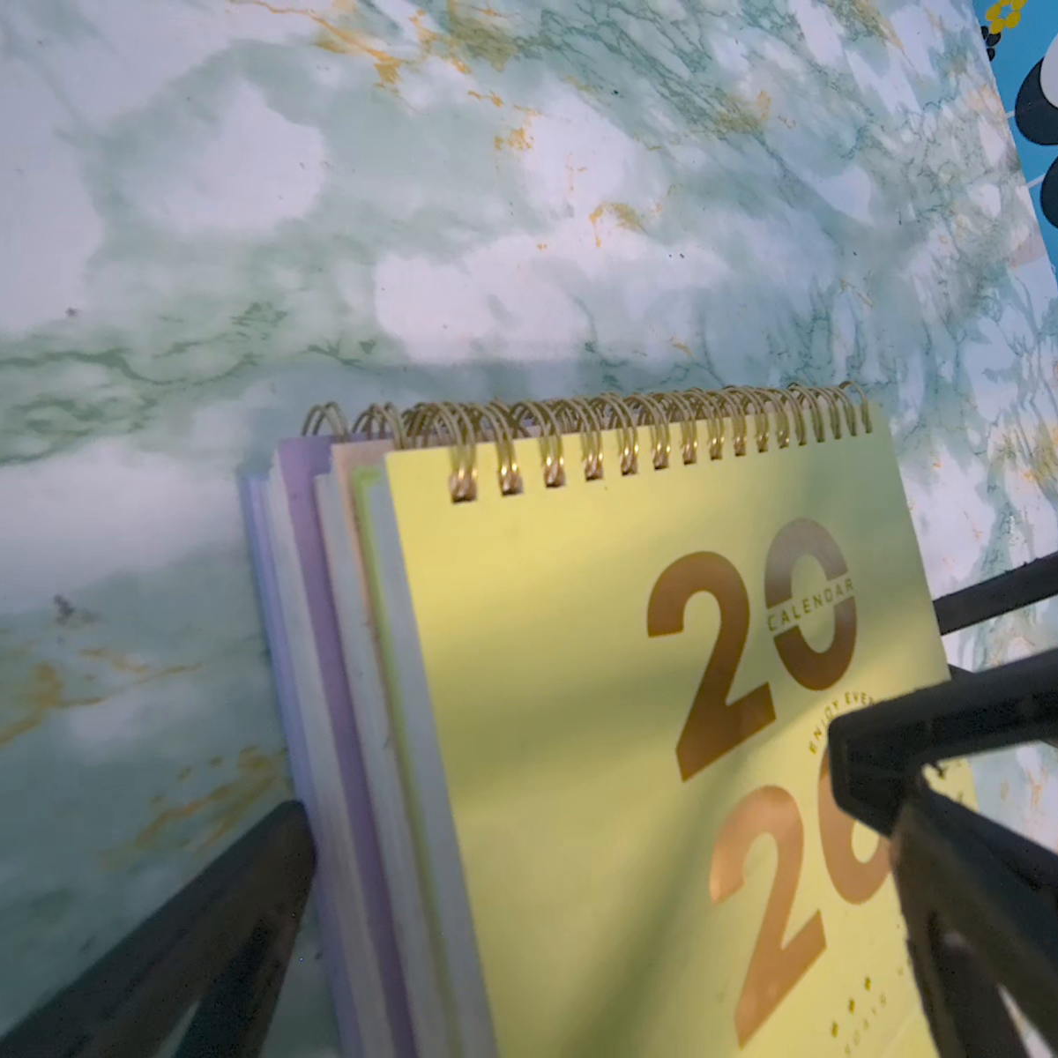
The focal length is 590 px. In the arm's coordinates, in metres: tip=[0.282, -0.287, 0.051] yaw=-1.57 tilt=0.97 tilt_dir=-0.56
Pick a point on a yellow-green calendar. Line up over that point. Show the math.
Yellow-green calendar: at (648, 589)
Where the gripper would land: (592, 831)
Error right in the picture ≈ 0.010 m
Error up in the picture ≈ 0.037 m
Picture right, in the arm's axes = (cos(yaw), sin(yaw)) = (cos(-1.57), sin(-1.57)) = (0.001, -1.000)
Picture up, in the arm's axes = (-sin(yaw), cos(yaw)) = (1.000, 0.001)
Move = error right × picture right + error up × picture up = 0.010 × (0.001, -1.000) + 0.037 × (1.000, 0.001) = (0.037, -0.010) m
Goal = tip + move = (0.282, -0.287) + (0.037, -0.010) = (0.319, -0.297) m
Length of the move = √(0.037² + (-0.010)²) = 0.038 m
Already lined up (within 0.02 m)? 0.038 ≥ 0.02, so no
